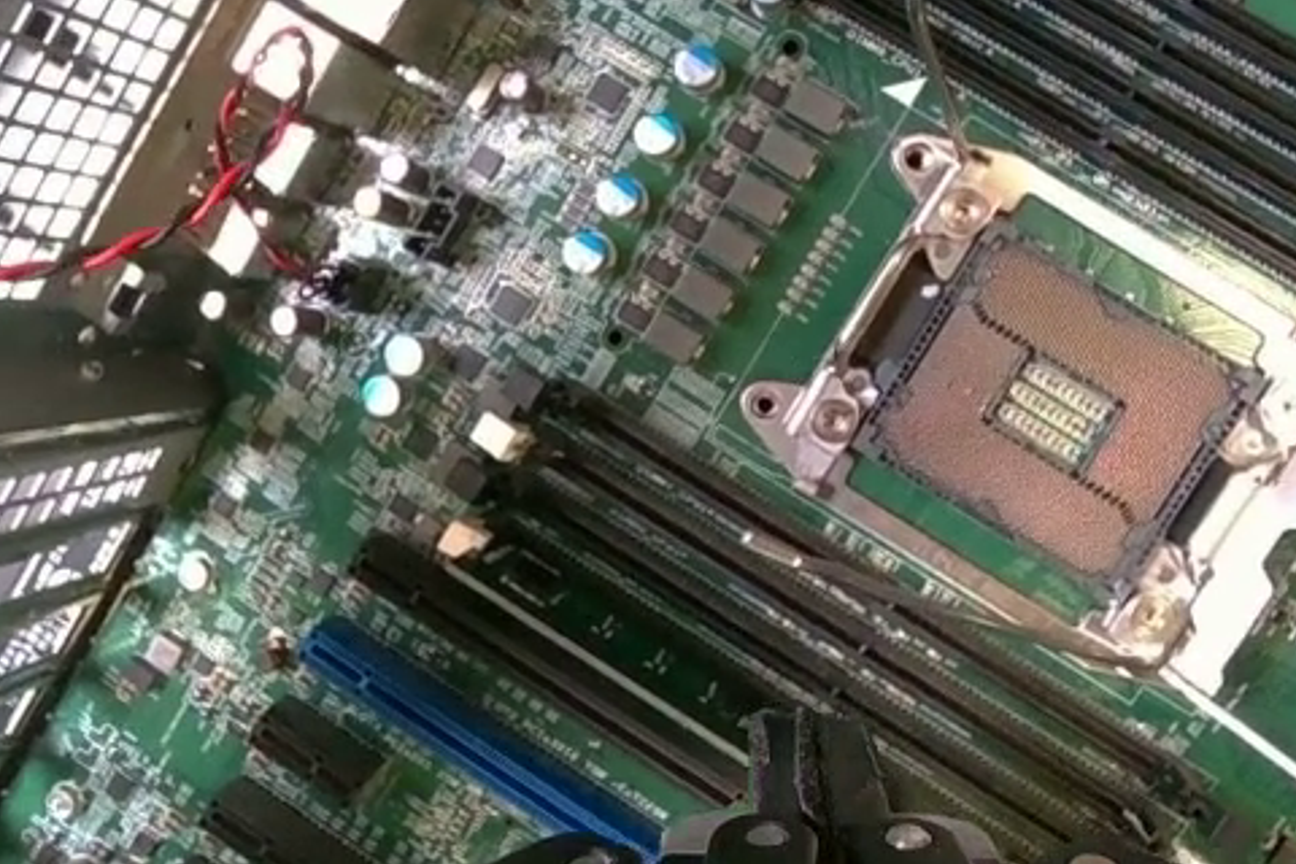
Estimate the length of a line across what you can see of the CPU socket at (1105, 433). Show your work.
Actual size ~ 8.6 cm
Opposite edges: (865, 292), (1279, 536)
Apparent size = sqrt((1279 - 865)**2 + (536 - 292)**2) = 481 px
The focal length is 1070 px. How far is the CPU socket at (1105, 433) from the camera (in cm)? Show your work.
Distance from the camera = focal length * actual size / apparent size = 1070 * 8.6 / 481 = 19.1 cm
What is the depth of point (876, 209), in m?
0.206
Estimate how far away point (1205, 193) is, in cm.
19.6
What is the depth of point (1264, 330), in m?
0.199
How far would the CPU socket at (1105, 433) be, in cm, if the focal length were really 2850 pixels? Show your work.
Distance from the camera = focal length * actual size / apparent size = 2850 * 8.6 / 481 = 51.0 cm
